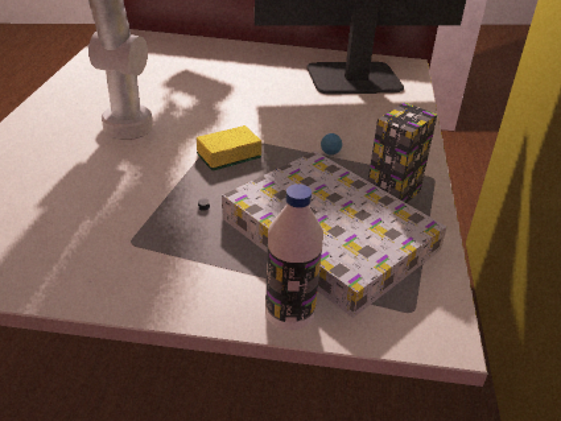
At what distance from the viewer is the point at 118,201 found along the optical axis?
982mm

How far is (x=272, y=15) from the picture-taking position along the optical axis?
1.287m

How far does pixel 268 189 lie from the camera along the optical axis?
0.941 metres

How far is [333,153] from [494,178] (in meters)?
0.765

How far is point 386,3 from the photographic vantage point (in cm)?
130.9

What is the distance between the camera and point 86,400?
1.412 metres

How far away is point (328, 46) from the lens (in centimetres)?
156.4

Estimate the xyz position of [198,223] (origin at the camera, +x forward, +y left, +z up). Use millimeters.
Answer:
(942, 133, -21)

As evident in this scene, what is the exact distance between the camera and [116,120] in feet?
3.703

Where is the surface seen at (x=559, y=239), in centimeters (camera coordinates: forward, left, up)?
(115.5, -57.2, -6.0)

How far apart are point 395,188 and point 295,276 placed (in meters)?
0.328

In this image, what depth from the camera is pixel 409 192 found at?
3.269 ft

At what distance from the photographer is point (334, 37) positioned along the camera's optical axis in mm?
1545

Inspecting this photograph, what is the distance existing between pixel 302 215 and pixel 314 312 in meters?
0.172

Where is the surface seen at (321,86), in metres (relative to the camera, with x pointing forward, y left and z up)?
(1.354, -0.098, 0.296)
